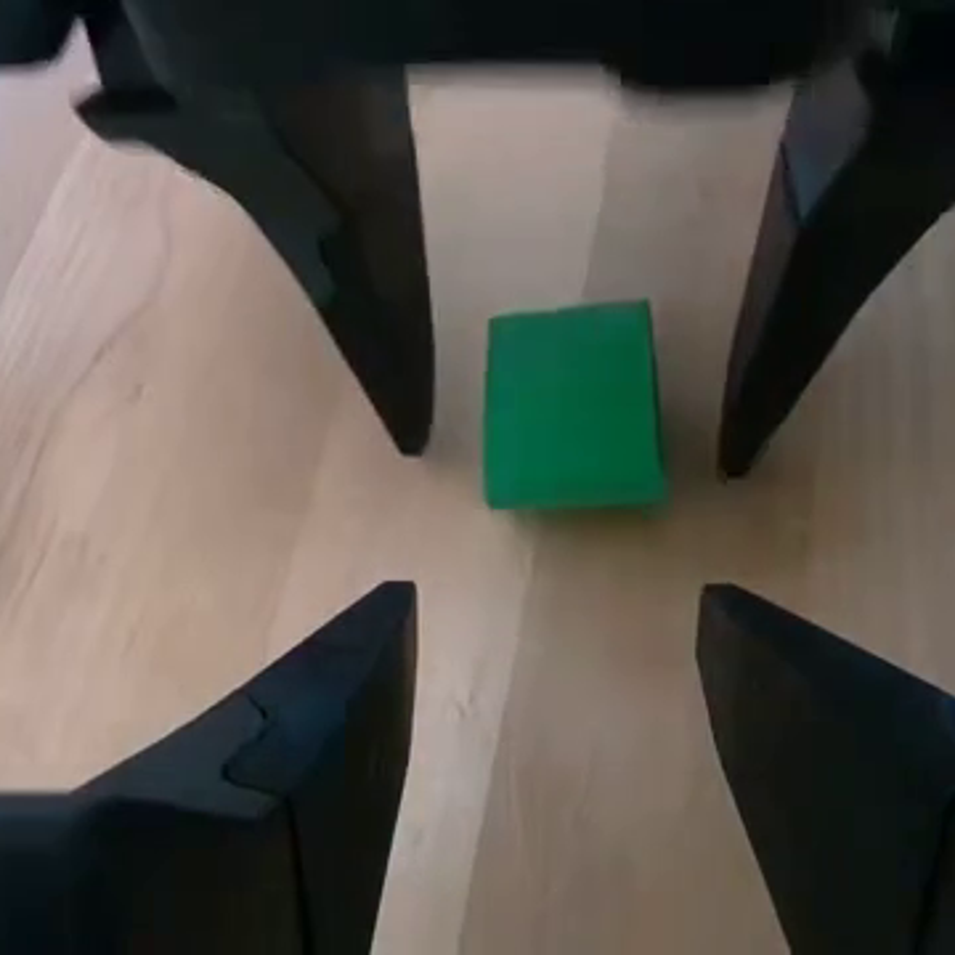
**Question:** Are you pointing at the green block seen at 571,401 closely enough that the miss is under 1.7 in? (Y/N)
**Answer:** Y

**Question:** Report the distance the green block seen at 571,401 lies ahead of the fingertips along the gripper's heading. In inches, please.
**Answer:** 1.7 in

